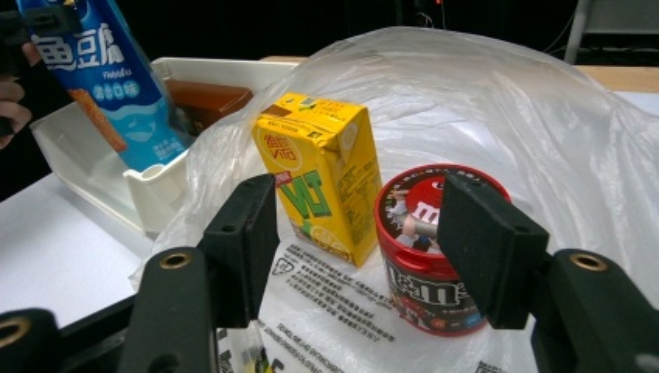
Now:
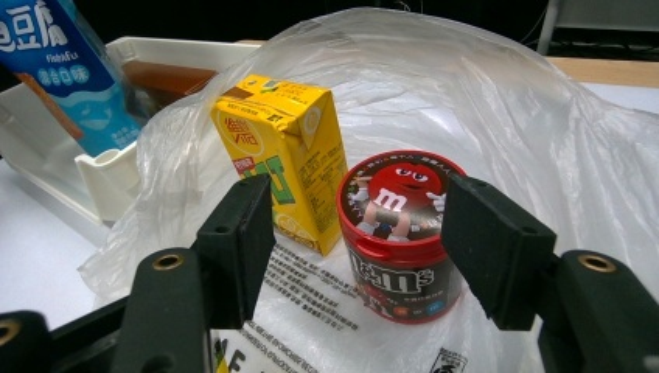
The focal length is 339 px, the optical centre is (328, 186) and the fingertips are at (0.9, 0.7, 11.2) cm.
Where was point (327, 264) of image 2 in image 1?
[361, 276]
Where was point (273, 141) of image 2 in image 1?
[313, 156]
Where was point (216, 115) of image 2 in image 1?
[257, 132]
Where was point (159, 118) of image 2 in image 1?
[206, 136]
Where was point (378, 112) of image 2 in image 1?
[409, 126]
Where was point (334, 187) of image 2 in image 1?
[369, 200]
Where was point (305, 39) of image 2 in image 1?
[340, 58]
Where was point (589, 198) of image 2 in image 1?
[634, 211]
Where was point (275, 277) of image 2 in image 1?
[311, 288]
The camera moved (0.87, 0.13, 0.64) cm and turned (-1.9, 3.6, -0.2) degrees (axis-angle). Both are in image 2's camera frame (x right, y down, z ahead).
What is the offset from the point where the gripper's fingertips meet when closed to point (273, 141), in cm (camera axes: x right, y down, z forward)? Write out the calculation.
In image 1: (313, 156)
Lens distortion: small
Without the rotation = (313, 156) rotated by (1.9, -3.6, 0.2) degrees = (292, 144)
Parallax in x = 292 - 273 = 19 px
Pixels from centre = 292 - 328 = -36 px
Depth = (focal length * move right - pixels from centre * move ahead) / parallax = (339 * 0.87 - (-36) * 0.64) / 19 = (294.93 - (-23.04)) / 19 = 317.97 / 19 = 16.7 cm
Right of the camera = (x - centre x) * depth / focal length = (273 - 328) * 16.7 / 339 = -2.7 cm
Down from the camera = (y - centre y) * depth / focal length = (141 - 186) * 16.7 / 339 = -2.2 cm
From the fingertips = (right, down, depth) - fingertips = (-2.7, -2.2, 16.7) - (0.9, 0.7, 11.2) = (-3.6, -2.9, 5.5) cm
If I closed now, would that point be between the fingertips? no
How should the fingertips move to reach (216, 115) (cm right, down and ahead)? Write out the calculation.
In image 1: (257, 132)
Lens distortion: small
Without the rotation = (257, 132) rotated by (1.9, -3.6, 0.2) degrees = (234, 119)
Parallax in x = 234 - 216 = 18 px
Pixels from centre = 234 - 328 = -94 px
Depth = (focal length * move right - pixels from centre * move ahead) / parallax = (339 * 0.87 - (-94) * 0.64) / 18 = (294.93 - (-60.16)) / 18 = 355.09 / 18 = 19.7 cm
Right of the camera = (x - centre x) * depth / focal length = (216 - 328) * 19.7 / 339 = -6.5 cm
Down from the camera = (y - centre y) * depth / focal length = (115 - 186) * 19.7 / 339 = -4.1 cm
From the fingertips = (right, down, depth) - fingertips = (-6.5, -4.1, 19.7) - (0.9, 0.7, 11.2) = (-7.4, -4.8, 8.5) cm
If I closed now, would that point be between the fingertips? no
